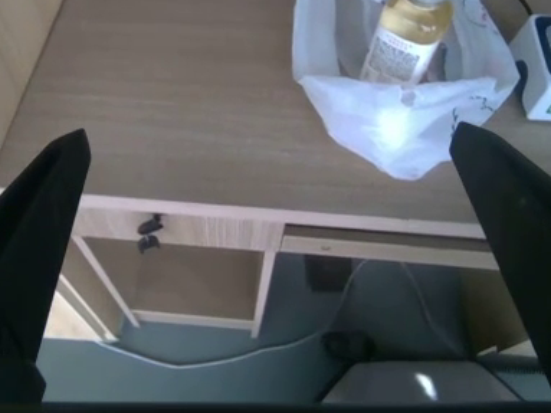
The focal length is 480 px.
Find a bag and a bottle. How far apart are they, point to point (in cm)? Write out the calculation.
Bag: pixel (392, 123), depth ≈ 43.7 cm
Bottle: pixel (415, 22), depth ≈ 44.3 cm
Gap in the image plane ≈ 9.7 cm
Depth gap = 44.3 - 43.7 = 0.6 cm
Straight-line distance = sqrt(gap in the image plane^2 + depth gap^2) = sqrt(9.7^2 + 0.6^2) = 9.7 cm
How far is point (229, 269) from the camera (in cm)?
108.8
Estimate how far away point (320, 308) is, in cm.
114.5
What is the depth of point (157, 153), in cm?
53.1
